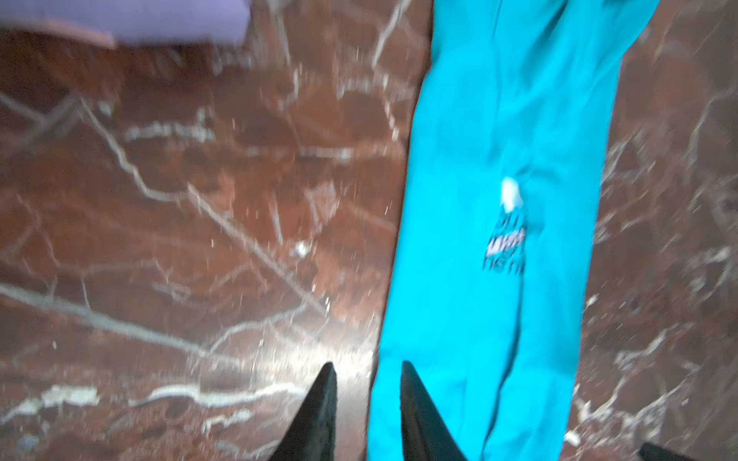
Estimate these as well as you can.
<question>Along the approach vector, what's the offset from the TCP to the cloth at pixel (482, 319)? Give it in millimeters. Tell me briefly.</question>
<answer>Still 134 millimetres.</answer>
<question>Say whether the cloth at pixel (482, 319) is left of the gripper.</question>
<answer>No.</answer>
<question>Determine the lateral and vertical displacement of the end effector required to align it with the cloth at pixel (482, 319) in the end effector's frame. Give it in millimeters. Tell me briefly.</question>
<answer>The gripper should go 120 millimetres right and 106 millimetres down.</answer>
